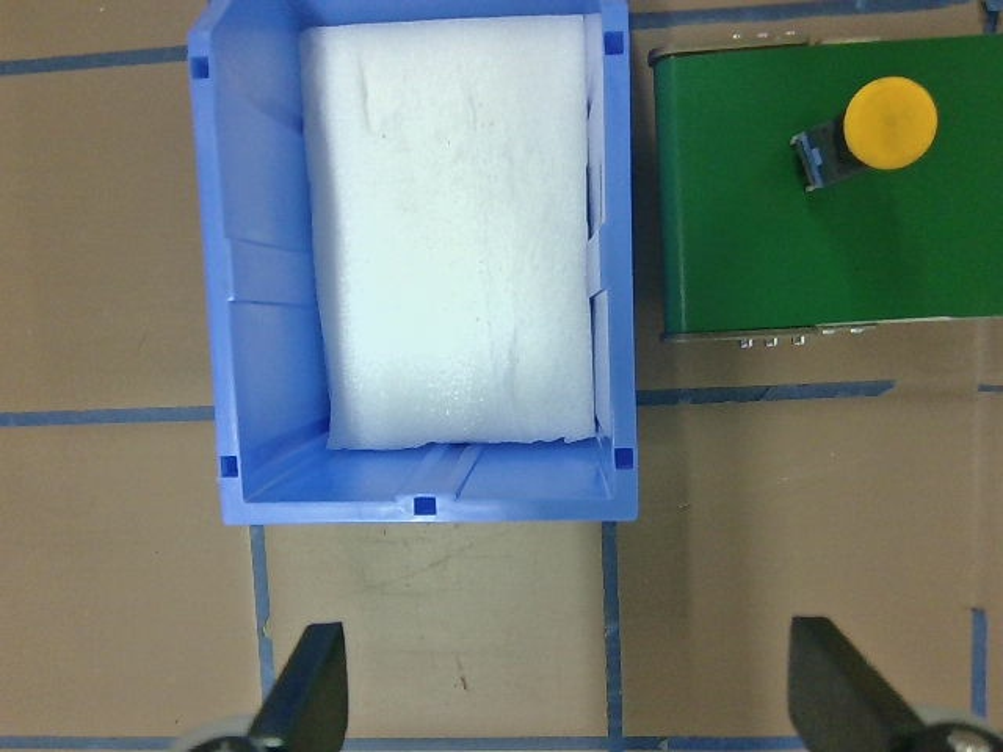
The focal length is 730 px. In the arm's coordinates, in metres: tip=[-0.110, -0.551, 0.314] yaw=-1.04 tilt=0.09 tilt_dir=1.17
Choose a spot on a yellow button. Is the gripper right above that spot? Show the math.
Yellow button: at (889, 121)
Spot straight below the gripper: (556, 469)
Offset right in the picture ≈ 0.144 m
Offset up in the picture ≈ 0.157 m
Picture right, in the arm's axes = (cos(yaw), sin(yaw)) = (cos(-1.04), sin(-1.04)) = (0.506, -0.862)
Picture up, in the arm's axes = (-sin(yaw), cos(yaw)) = (0.862, 0.506)
Move = offset right * picture right + offset up * picture up = 0.144 * (0.506, -0.862) + 0.157 * (0.862, 0.506) = (0.208, -0.045) m
Target = tip + move = (-0.110, -0.551) + (0.208, -0.045) = (0.098, -0.596) m
Distance to move = sqrt(0.208^2 + (-0.045)^2) = 0.213 m
Lined up (within 0.02 m)? 0.213 >= 0.02, so no
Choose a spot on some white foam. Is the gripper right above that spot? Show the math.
White foam: at (447, 149)
Spot straight below the gripper: (556, 469)
Offset right in the picture ≈ -0.060 m
Offset up in the picture ≈ 0.185 m
Picture right, in the arm's axes = (cos(yaw), sin(yaw)) = (cos(-1.04), sin(-1.04)) = (0.506, -0.862)
Picture up, in the arm's axes = (-sin(yaw), cos(yaw)) = (0.862, 0.506)
Move = offset right * picture right + offset up * picture up = -0.060 * (0.506, -0.862) + 0.185 * (0.862, 0.506) = (0.129, 0.145) m
Target = tip + move = (-0.110, -0.551) + (0.129, 0.145) = (0.019, -0.406) m
Distance to move = sqrt(0.129^2 + 0.145^2) = 0.194 m
Lined up (within 0.02 m)? 0.194 >= 0.02, so no
